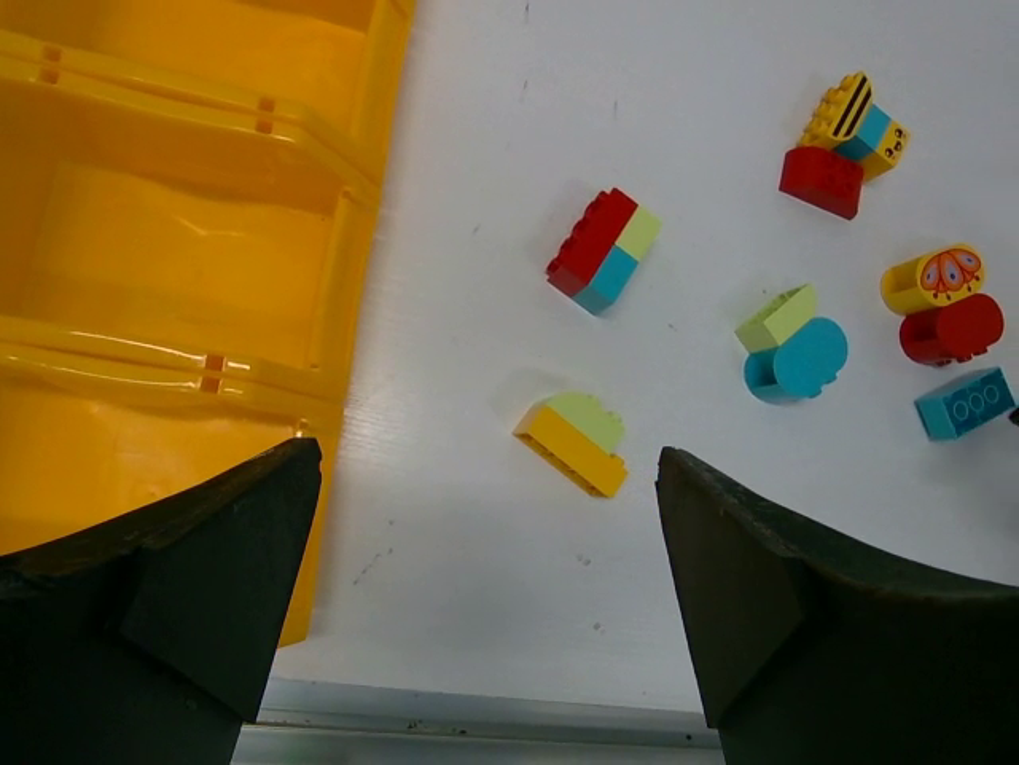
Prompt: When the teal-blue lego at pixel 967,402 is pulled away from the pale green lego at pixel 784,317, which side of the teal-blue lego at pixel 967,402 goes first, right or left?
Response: right

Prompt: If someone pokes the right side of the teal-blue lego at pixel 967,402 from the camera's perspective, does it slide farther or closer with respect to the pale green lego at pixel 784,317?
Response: closer

